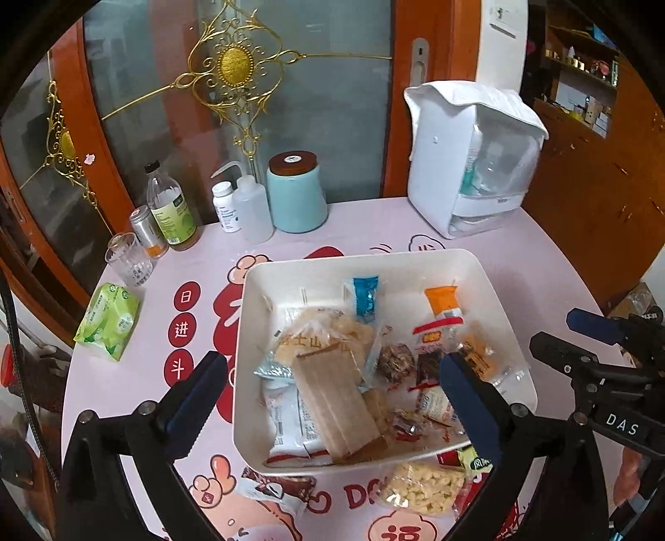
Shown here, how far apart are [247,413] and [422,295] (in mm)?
292

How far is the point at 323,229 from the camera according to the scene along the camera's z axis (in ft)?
1.590

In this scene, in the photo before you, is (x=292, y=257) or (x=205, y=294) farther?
(x=292, y=257)

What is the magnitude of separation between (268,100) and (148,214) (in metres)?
0.313

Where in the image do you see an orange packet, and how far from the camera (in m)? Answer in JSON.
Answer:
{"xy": [443, 301], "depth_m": 0.348}

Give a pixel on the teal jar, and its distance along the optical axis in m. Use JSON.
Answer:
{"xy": [296, 194], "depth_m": 0.412}

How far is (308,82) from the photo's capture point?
1.185ft

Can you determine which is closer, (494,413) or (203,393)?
(494,413)

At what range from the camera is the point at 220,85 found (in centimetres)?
32.2

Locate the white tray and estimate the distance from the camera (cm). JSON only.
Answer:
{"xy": [362, 260], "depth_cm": 32.2}

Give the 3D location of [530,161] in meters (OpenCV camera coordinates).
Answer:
(0.399, -0.241, 0.351)

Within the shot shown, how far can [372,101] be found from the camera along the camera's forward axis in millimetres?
411

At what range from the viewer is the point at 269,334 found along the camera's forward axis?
340mm

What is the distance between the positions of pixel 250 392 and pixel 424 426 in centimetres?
18.3

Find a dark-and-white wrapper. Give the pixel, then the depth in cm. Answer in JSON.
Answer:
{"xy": [277, 491], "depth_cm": 20.1}

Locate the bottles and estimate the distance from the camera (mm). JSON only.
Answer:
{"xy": [171, 210], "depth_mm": 389}

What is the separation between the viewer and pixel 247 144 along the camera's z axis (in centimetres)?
43.1

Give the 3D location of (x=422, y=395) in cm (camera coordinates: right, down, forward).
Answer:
(11.0, 13.4, 26.9)

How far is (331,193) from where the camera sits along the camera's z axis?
0.567 m

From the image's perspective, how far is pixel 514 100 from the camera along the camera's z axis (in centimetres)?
27.8

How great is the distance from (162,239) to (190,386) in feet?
1.600

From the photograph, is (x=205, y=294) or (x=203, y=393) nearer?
(x=203, y=393)

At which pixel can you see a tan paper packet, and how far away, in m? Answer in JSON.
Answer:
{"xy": [333, 406], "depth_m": 0.223}
